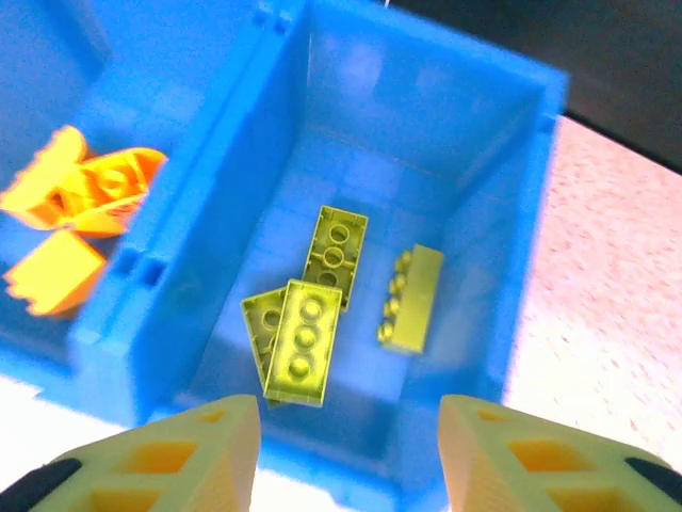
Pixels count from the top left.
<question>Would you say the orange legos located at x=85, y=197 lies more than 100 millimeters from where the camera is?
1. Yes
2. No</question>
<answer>1</answer>
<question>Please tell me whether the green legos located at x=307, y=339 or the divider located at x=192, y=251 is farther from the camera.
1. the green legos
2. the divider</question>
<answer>1</answer>
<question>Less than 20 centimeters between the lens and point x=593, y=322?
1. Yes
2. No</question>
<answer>2</answer>
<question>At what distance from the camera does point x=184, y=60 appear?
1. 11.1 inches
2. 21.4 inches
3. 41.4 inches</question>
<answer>1</answer>
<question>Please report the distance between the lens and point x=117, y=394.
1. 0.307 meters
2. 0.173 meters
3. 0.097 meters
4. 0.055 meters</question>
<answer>2</answer>
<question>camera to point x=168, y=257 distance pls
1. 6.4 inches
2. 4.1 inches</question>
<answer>1</answer>
